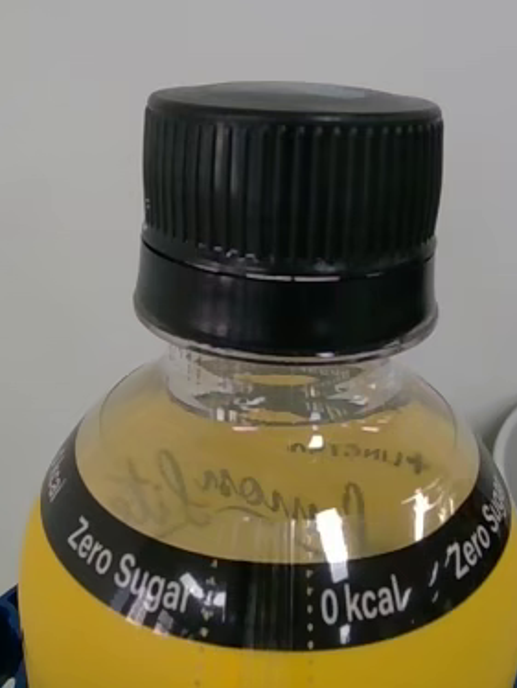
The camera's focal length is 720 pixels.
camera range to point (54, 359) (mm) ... 312
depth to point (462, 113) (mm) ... 338
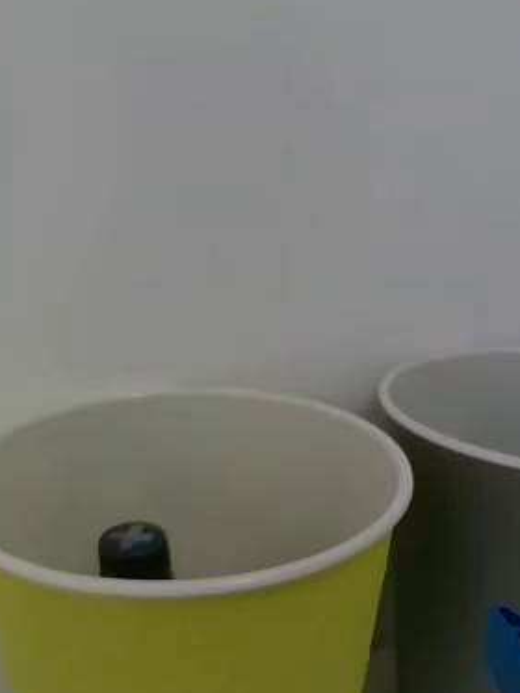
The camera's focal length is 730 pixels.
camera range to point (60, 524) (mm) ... 394
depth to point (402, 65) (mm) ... 447
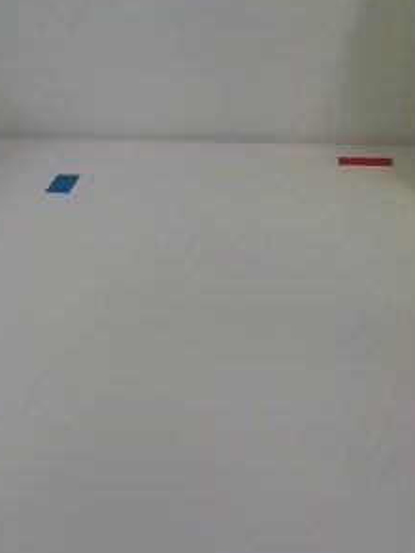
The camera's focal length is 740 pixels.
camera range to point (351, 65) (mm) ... 638
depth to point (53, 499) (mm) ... 318
